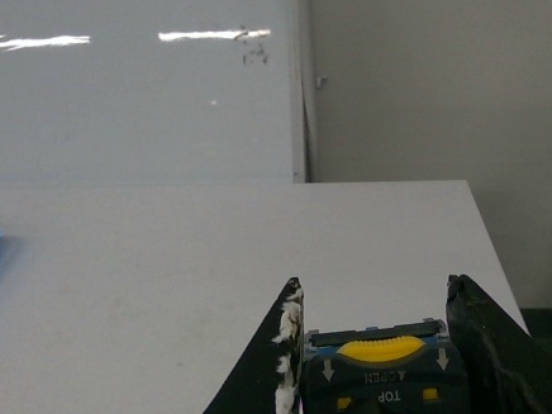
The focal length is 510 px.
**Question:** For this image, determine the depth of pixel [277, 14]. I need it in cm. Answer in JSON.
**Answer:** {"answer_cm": 73.6}

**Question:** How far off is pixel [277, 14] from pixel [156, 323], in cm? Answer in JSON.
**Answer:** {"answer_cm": 45.3}

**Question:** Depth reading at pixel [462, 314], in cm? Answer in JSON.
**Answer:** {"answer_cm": 9.1}

